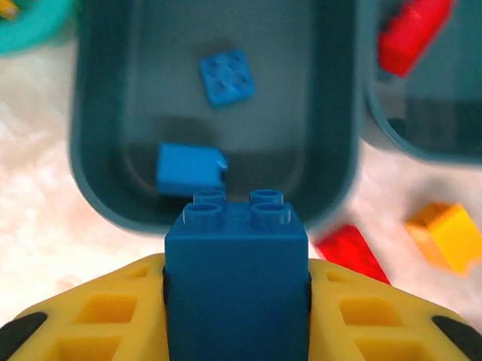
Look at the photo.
versus the blue lego at (236, 279), the orange lego at (443, 230) in camera depth: farther
compared to the blue brick at (189, 169), the orange lego at (443, 230) is more to the right in this shot.
Judged by distance to the camera, the blue brick at (189, 169) versus the blue lego at (236, 279) is farther.
For the blue brick at (189, 169) versus the orange lego at (443, 230) in the camera frame, the vertical direction is up.
The photo shows the orange lego at (443, 230), relative to the blue lego at (236, 279), on the right.
